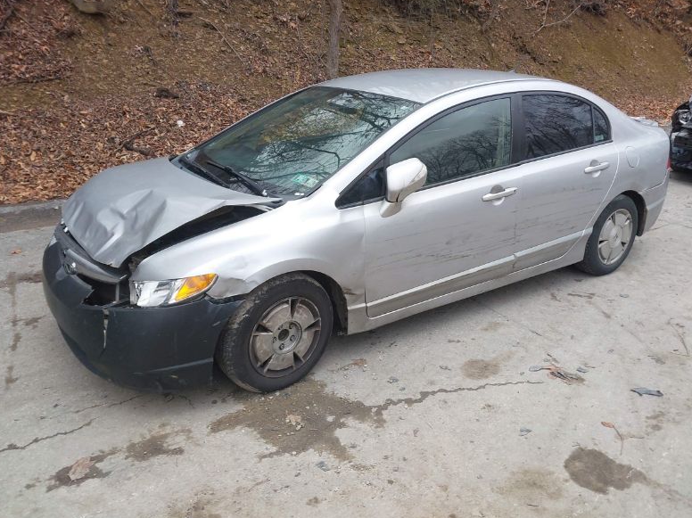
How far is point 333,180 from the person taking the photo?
3.70 meters

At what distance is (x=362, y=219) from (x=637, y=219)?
2.86 m

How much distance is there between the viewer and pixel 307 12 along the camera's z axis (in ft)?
34.8

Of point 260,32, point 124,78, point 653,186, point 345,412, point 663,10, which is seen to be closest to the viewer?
point 345,412

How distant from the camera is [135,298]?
10.7 feet

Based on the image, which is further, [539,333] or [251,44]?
[251,44]

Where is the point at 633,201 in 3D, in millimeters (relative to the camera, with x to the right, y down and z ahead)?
(2360, -475, 5300)

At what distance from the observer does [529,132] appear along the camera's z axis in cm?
451

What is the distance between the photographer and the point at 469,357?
4.15m

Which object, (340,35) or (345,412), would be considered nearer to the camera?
(345,412)

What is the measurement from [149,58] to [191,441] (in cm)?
686

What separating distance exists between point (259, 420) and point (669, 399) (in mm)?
2368

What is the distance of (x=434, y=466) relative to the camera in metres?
3.17

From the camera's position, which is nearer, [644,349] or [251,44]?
[644,349]

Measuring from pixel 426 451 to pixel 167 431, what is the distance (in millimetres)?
1343

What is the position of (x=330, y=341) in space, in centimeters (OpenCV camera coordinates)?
(-10, 55, 428)

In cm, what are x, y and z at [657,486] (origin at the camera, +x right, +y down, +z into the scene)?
(149, 109, 309)

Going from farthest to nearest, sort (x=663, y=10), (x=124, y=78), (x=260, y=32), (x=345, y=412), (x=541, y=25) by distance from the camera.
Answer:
(x=663, y=10) → (x=541, y=25) → (x=260, y=32) → (x=124, y=78) → (x=345, y=412)

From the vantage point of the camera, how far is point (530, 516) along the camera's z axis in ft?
9.49

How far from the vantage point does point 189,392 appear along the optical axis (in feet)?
12.2

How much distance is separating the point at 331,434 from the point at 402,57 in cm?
904

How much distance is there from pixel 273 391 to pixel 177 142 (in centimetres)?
496

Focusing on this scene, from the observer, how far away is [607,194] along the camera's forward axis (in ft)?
16.3
